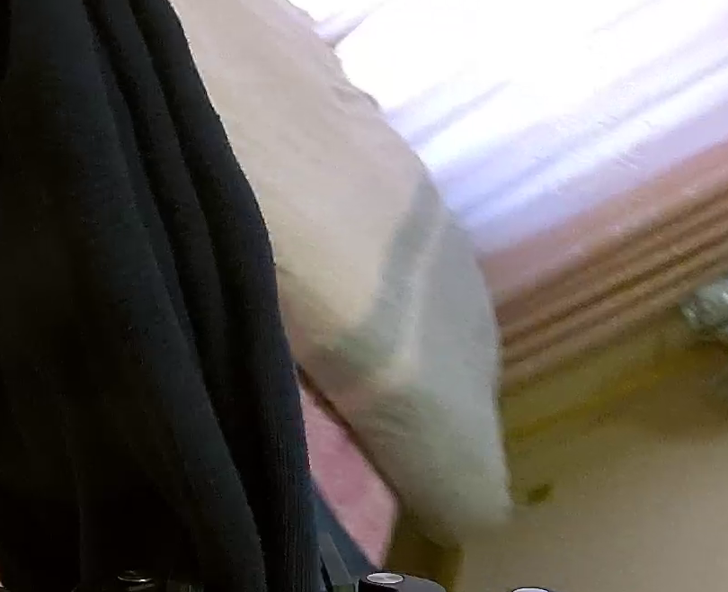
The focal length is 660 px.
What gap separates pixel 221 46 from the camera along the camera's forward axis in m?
0.925

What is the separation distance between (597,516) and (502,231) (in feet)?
3.019

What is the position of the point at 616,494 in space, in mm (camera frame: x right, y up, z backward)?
(803, -584, -1896)

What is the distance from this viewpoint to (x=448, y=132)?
1.935 meters

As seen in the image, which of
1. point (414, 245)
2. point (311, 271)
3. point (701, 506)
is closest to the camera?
point (311, 271)

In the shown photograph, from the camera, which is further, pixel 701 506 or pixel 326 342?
pixel 701 506

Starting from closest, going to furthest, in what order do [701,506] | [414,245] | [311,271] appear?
[311,271] → [414,245] → [701,506]

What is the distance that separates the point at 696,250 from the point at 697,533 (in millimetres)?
822

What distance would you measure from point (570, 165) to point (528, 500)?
43.32 inches

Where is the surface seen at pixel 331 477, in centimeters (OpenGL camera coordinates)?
(-4.0, -23.4, -83.7)

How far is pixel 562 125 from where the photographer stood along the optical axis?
1.847 m

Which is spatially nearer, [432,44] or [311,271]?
[311,271]

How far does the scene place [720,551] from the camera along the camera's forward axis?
1.467 metres

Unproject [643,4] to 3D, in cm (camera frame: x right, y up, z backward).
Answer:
(80.8, 83.3, -162.7)

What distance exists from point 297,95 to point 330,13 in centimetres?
92.1

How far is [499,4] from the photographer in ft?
5.657

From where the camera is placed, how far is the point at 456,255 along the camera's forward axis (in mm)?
1326

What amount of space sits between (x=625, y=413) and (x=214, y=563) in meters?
2.338

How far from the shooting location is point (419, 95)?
190.3 cm

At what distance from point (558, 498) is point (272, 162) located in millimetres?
1643

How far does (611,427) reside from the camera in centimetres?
218.4

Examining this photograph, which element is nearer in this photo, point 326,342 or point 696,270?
point 326,342

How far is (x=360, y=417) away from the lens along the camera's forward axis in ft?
2.932
